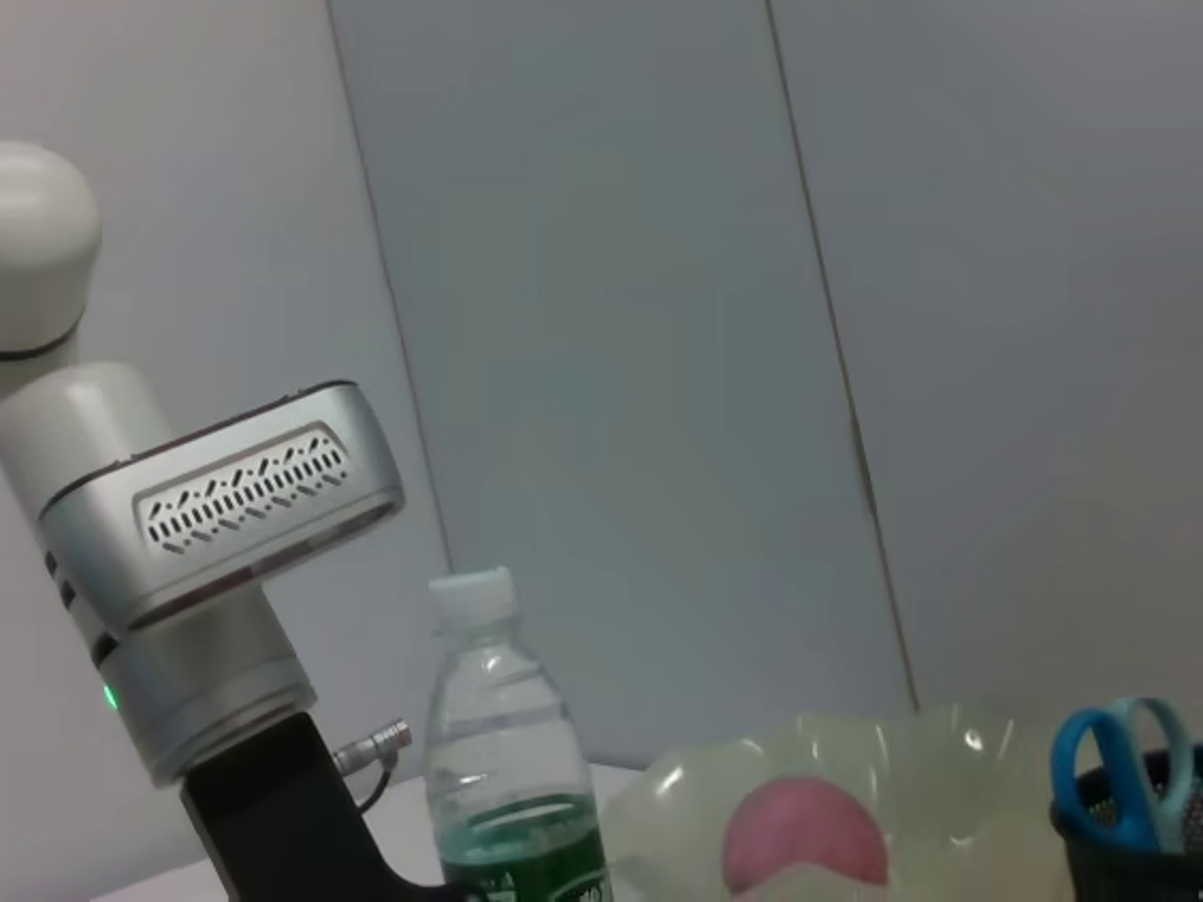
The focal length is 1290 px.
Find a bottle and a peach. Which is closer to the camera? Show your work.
Bottle: at (510, 777), depth ≈ 46.2 cm
Peach: at (803, 830), depth ≈ 52.4 cm
Comparison: 46.2 < 52.4
Closer: bottle
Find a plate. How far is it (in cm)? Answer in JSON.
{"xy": [916, 762], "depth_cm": 62.2}
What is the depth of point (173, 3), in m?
0.923
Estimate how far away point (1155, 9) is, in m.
0.513
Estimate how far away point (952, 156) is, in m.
0.593
